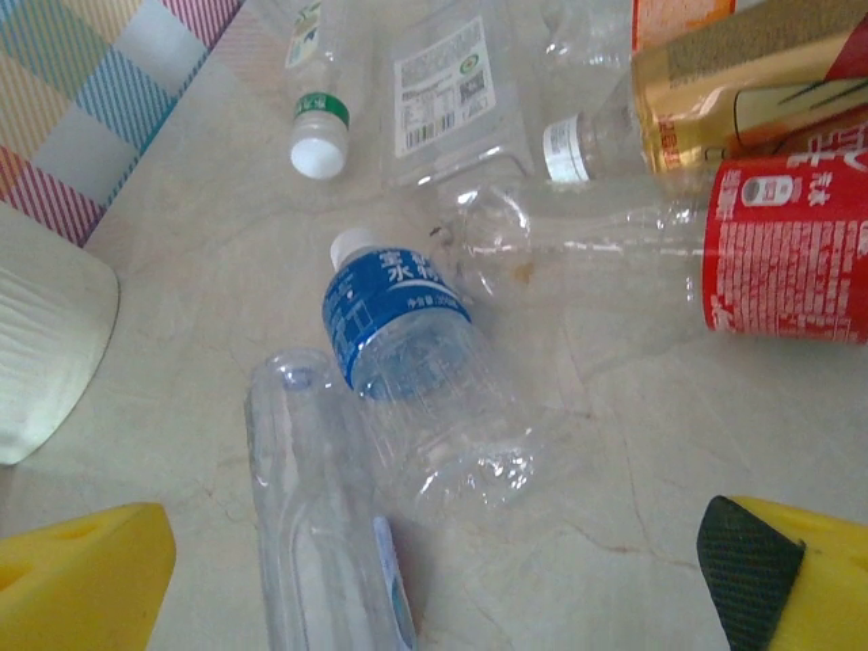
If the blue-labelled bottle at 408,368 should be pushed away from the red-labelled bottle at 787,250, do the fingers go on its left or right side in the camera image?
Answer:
right
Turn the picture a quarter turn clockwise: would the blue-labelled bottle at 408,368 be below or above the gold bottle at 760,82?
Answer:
above
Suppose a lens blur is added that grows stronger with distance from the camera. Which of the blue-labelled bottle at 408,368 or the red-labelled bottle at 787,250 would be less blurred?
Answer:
the red-labelled bottle
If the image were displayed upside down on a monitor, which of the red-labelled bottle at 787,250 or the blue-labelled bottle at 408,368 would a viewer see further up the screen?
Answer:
the blue-labelled bottle
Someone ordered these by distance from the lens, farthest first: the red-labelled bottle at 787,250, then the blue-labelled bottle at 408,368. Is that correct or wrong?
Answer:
wrong
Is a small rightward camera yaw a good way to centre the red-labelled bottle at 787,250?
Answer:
yes
